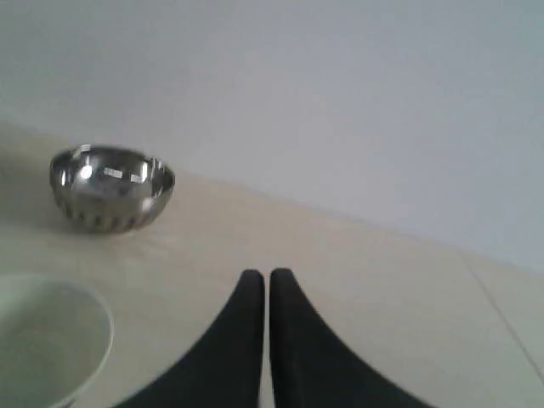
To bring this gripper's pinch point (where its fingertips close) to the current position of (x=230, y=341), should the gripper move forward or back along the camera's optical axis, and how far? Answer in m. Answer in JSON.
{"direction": "back", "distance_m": 0.042}

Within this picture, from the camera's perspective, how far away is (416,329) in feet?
1.591

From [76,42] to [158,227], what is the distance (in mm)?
310

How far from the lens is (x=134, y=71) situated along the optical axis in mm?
631

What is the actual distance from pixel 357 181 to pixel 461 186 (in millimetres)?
167

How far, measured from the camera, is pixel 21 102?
663 millimetres

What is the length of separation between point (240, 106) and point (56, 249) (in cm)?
33.0

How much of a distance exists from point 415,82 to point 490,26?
118 mm

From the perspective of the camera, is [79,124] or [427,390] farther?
[79,124]

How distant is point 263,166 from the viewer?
2.258ft

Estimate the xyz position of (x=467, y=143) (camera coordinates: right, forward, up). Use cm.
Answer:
(30.4, 65.2, 6.9)

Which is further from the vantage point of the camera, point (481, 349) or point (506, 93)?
point (506, 93)

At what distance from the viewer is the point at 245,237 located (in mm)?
562

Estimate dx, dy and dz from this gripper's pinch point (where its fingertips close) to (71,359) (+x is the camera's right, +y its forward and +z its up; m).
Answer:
(-0.156, 0.212, -0.103)

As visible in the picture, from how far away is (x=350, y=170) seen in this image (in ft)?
2.238

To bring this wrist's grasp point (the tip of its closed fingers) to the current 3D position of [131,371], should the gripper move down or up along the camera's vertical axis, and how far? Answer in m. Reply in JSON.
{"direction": "down", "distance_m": 0.114}

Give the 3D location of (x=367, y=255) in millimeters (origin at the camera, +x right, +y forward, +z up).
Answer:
(141, 612, -98)

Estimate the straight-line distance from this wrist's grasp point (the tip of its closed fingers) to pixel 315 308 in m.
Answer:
0.366

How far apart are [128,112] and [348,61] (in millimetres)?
346

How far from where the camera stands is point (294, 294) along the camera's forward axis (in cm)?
9.9

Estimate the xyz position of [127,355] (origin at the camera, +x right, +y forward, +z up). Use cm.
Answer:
(-11.8, 34.9, -13.9)

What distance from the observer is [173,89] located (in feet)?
2.100

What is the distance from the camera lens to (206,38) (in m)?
0.604

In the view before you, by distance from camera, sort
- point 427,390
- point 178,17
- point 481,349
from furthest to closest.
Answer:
point 178,17, point 481,349, point 427,390

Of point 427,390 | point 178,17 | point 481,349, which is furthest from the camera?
point 178,17

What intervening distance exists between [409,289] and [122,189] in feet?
1.307
